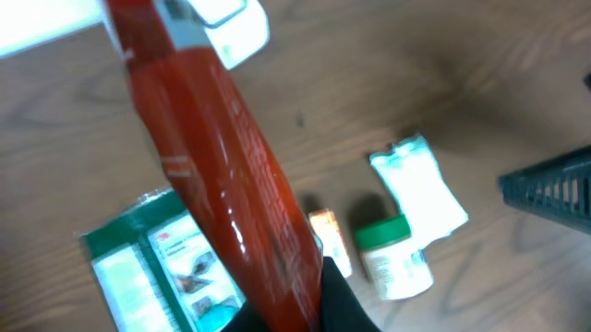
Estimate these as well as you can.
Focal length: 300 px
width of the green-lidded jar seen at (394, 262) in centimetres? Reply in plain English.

Maybe 6.2 cm.

